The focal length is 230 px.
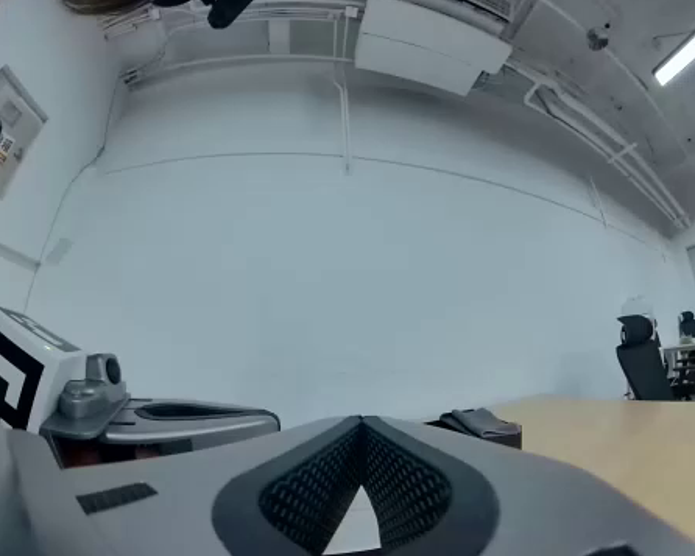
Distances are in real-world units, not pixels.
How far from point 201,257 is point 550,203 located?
2.305 m

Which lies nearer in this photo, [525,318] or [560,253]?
[525,318]

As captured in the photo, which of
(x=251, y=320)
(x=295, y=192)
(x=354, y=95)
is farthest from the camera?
(x=354, y=95)

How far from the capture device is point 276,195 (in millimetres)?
1125

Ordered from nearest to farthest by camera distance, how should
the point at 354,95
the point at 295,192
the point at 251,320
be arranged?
the point at 251,320
the point at 295,192
the point at 354,95

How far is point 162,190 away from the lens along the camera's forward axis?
1081mm

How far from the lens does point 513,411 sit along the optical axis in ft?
2.544

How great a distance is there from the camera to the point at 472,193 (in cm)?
129.2

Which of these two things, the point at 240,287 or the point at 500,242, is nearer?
the point at 240,287

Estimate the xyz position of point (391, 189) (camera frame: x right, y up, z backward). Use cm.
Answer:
(23.1, 47.8, -121.1)

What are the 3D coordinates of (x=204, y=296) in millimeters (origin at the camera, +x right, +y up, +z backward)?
(-629, -74, -962)

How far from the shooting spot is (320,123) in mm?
1280

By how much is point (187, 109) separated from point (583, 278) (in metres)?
2.991

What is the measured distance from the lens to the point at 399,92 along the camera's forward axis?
153.5 centimetres

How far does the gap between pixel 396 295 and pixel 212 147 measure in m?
1.288

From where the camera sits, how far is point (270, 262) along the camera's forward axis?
103.1 cm

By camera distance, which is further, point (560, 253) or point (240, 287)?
point (560, 253)

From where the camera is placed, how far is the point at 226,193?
1.104 m

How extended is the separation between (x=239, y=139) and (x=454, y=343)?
1572 millimetres

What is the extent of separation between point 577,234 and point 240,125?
2.495 meters

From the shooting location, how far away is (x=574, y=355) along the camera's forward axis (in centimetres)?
105.8

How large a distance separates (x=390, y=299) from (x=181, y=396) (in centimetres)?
101.0

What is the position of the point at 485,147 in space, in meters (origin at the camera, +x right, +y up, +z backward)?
(0.999, 0.998, -1.475)
